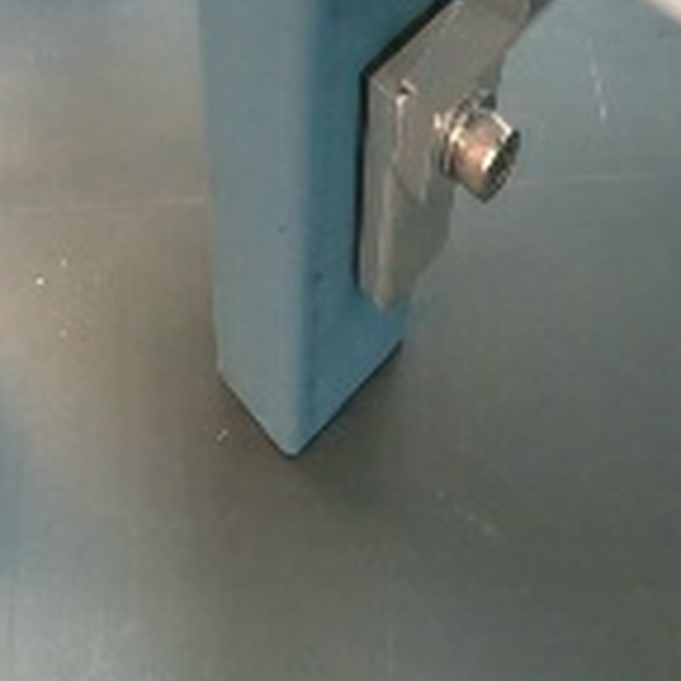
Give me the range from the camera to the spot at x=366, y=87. 11.6 centimeters.
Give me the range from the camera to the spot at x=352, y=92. 11.4 centimeters.
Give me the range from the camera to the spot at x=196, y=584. 14.7 centimeters.
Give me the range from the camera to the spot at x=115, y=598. 14.3 centimeters.
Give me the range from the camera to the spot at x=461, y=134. 11.3 centimeters.
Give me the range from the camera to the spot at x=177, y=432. 16.1 centimeters.
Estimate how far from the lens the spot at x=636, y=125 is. 22.5 centimeters.
